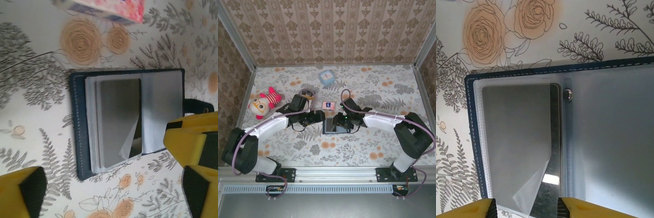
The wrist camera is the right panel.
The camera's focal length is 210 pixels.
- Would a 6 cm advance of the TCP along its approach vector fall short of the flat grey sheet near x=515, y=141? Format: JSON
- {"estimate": false}
